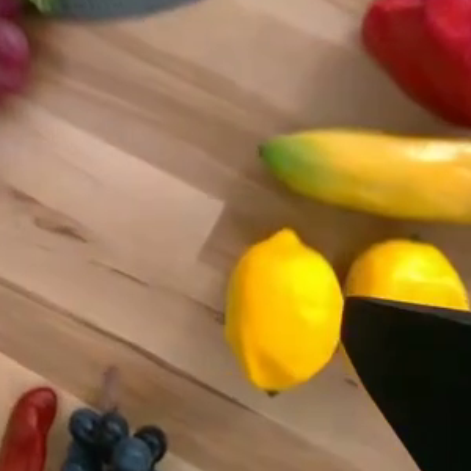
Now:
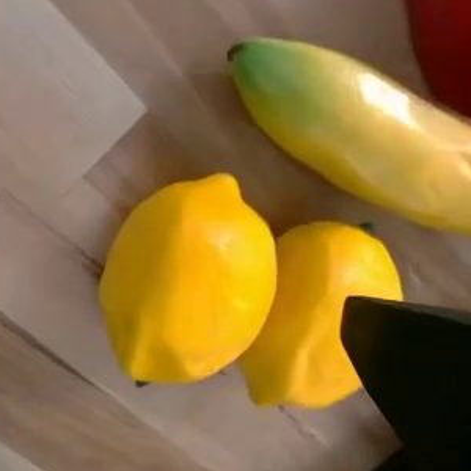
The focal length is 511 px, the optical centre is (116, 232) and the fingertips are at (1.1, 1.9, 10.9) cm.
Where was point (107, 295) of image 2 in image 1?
[226, 332]
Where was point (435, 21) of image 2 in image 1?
[408, 78]
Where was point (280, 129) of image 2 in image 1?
[311, 190]
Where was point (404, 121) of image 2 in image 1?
[392, 157]
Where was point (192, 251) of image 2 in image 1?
[265, 285]
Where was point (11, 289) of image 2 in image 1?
[170, 344]
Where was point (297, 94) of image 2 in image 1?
[307, 166]
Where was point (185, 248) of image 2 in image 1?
[260, 284]
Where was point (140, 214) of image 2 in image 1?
[234, 272]
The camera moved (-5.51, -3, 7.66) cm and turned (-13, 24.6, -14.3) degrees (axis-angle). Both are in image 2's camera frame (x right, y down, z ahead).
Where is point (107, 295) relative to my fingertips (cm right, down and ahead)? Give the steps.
Same point in image 1: (226, 332)
Lens distortion: small
With the camera's turn undone = (226, 332) rotated by (13, -24.6, 14.3) degrees = (-9, 211)
Shift in x = -9 - 107 = -116 px
Pixels from centre = -9 - 116 = -125 px
Depth = (focal length * move right - pixels from centre * move ahead) / shift = (511 * (-5.51) - (-125) * 7.66) / (-116) = (-2815.61 - (-957.5)) / (-116) = -1858.11 / (-116) = 16.0 cm
Right of the camera = (x - centre x) * depth / focal length = (107 - 116) * 16.0 / 511 = -0.3 cm
Down from the camera = (y - centre y) * depth / focal length = (295 - 232) * 16.0 / 511 = 2.0 cm
Offset = (right, down, depth) - fingertips = (-0.3, 2.0, 16.0) - (1.1, 1.9, 10.9) = (-1.4, 0.1, 5.1) cm
Would the fingertips close on that exact spot? no
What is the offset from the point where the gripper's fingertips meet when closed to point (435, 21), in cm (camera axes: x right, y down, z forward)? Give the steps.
Same point in image 1: (408, 78)
Lens distortion: small
With the camera's turn undone = (408, 78) rotated by (13, -24.6, 14.3) degrees = (214, 23)
Shift in x = 214 - 435 = -221 px
Pixels from centre = 214 - 116 = 98 px
Depth = (focal length * move right - pixels from centre * move ahead) / shift = (511 * (-5.51) - 98 * 7.66) / (-221) = (-2815.61 - 750.68) / (-221) = -3566.29 / (-221) = 16.1 cm
Right of the camera = (x - centre x) * depth / focal length = (435 - 116) * 16.1 / 511 = 10.1 cm
Down from the camera = (y - centre y) * depth / focal length = (21 - 232) * 16.1 / 511 = -6.6 cm
Offset = (right, down, depth) - fingertips = (10.1, -6.6, 16.1) - (1.1, 1.9, 10.9) = (9.0, -8.5, 5.2) cm
Would the fingertips close on that exact spot? no
